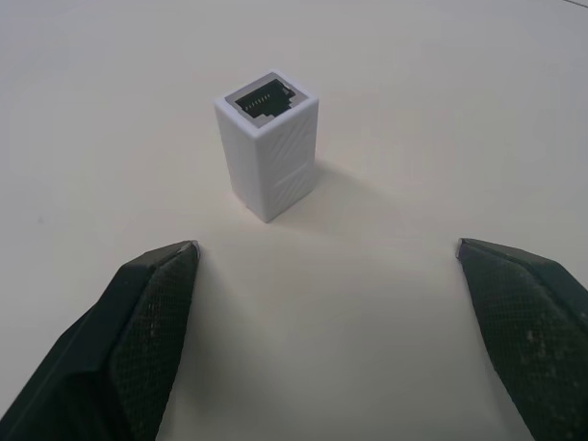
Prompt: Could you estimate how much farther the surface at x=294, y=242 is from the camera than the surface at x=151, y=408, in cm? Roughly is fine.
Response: 4

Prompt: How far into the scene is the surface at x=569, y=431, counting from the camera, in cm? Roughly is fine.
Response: 6

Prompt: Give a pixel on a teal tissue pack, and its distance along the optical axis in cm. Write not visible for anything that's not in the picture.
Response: not visible

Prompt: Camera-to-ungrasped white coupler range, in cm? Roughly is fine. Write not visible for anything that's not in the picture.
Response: 9

